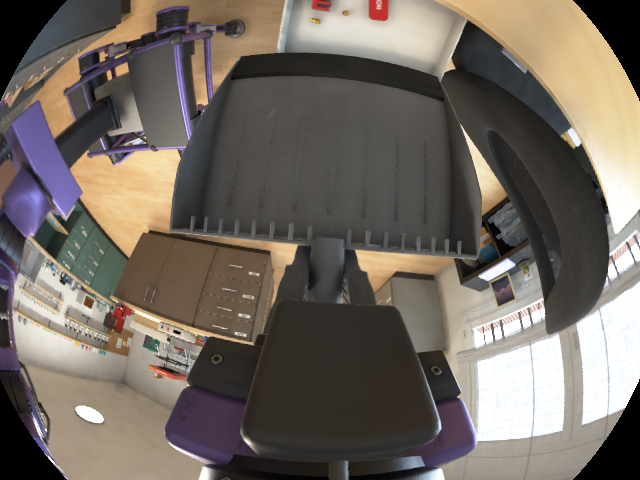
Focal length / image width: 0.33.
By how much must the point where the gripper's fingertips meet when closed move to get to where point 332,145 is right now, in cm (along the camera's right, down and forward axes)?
(0.7, -9.6, 0.7)

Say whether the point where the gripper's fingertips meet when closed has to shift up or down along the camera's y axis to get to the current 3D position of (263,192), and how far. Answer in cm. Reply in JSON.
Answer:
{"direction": "up", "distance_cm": 5.3}

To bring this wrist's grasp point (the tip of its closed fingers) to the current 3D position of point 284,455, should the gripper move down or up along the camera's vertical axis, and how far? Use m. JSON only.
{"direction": "down", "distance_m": 0.022}

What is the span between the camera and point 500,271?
1105 millimetres

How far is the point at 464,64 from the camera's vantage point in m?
0.276

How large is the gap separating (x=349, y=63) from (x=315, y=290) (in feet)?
0.760

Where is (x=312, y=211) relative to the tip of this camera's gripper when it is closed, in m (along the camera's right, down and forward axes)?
(-0.011, -0.036, 0.009)

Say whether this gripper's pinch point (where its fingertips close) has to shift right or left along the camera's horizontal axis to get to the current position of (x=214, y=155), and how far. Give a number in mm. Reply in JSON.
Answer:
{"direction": "left", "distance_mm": 107}

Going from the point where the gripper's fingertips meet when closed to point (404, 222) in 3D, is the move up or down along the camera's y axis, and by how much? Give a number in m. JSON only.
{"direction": "up", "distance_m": 0.027}

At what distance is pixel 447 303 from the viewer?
1.773 m

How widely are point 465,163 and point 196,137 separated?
0.239 m

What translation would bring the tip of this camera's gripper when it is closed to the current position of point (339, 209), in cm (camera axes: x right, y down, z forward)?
(1.2, -3.8, 0.9)

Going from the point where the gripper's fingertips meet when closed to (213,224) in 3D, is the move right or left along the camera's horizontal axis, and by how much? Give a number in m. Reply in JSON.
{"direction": "left", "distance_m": 0.104}

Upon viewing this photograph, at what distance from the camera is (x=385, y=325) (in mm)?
42

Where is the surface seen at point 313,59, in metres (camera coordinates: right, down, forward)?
(-0.007, -0.199, 0.172)

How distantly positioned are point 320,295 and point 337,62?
0.765ft

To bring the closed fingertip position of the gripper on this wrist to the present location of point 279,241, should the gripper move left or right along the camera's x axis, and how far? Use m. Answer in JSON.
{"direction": "left", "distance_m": 0.031}

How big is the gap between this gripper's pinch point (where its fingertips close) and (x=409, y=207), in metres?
0.087

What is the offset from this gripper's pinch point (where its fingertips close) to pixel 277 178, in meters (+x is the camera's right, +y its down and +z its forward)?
(-0.042, -0.066, 0.008)

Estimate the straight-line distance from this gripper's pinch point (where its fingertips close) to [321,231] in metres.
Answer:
0.022
